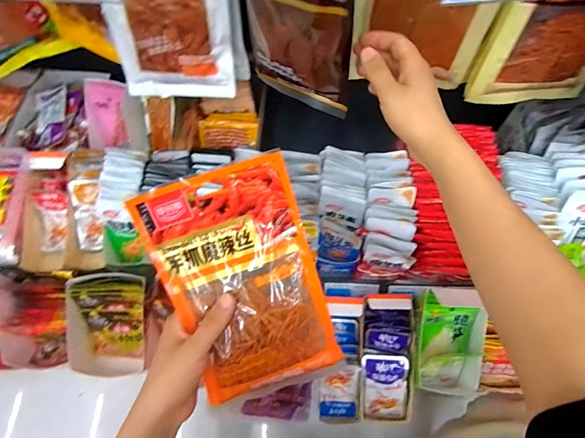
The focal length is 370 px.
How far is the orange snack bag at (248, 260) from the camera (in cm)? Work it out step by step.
Opposite edges: (202, 174), (278, 386)
True span ~ 22.1 cm
Apparent span = sqrt((278 - 202)**2 + (386 - 174)**2) = 225 px
Depth = focal length * true span / apparent span = 370 * 22.1 / 225 = 36.3 cm
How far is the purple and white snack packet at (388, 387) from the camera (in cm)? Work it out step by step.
Opposite edges: (385, 355), (385, 420)
True span ~ 10.4 cm
Apparent span = 420 - 355 = 65 px
Depth = focal length * true span / apparent span = 370 * 10.4 / 65 = 59.2 cm
